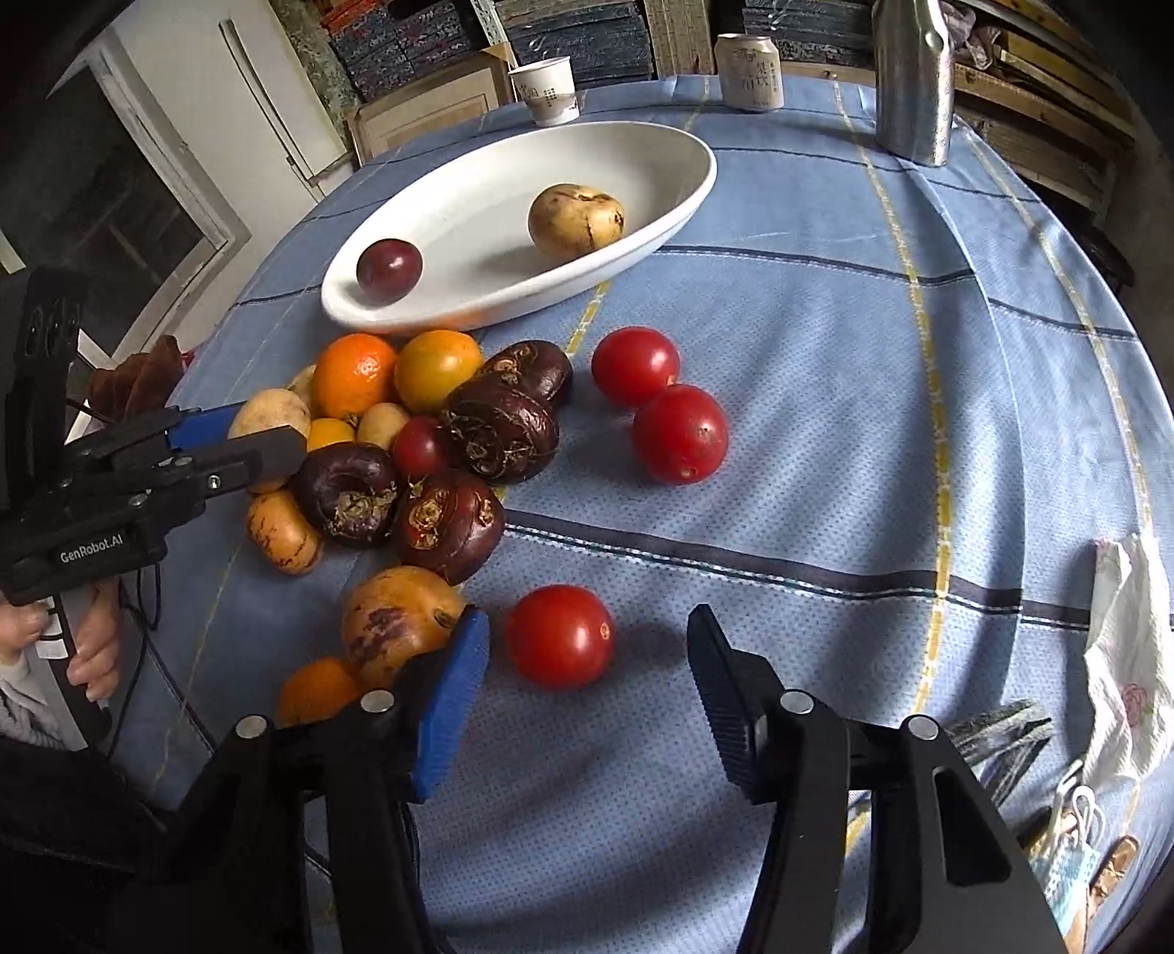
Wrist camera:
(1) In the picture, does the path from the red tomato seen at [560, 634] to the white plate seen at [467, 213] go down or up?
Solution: up
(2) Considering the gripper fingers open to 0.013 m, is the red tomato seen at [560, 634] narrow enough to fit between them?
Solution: no
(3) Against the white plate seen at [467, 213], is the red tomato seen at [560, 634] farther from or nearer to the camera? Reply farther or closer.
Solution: closer
